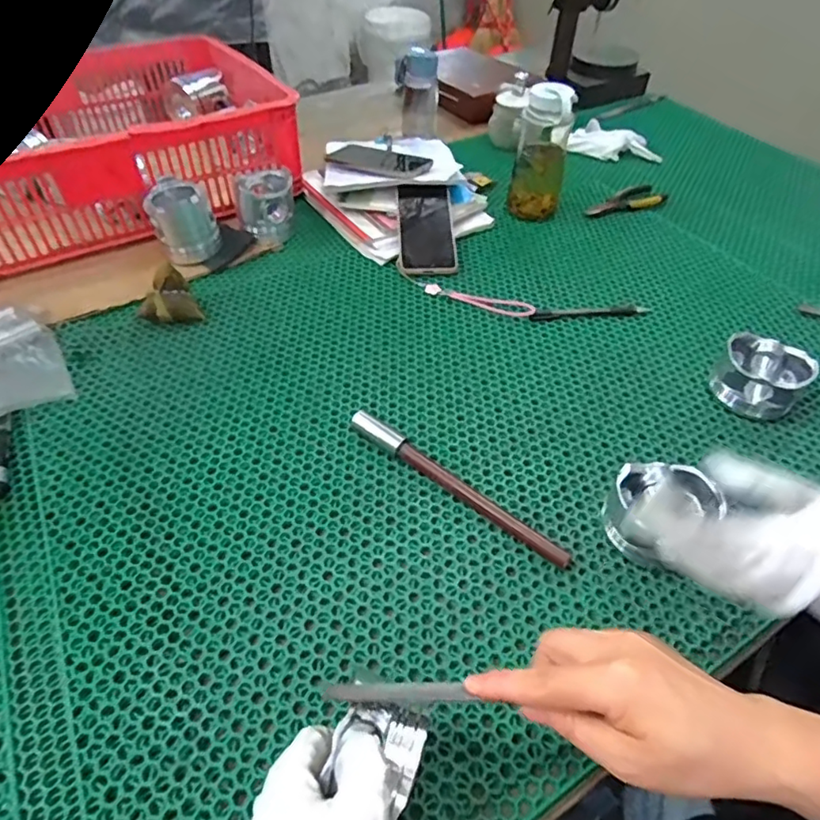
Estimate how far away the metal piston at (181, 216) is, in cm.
76.7
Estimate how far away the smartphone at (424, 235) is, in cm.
78.8
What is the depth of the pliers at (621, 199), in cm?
89.5
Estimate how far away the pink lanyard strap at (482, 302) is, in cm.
71.6
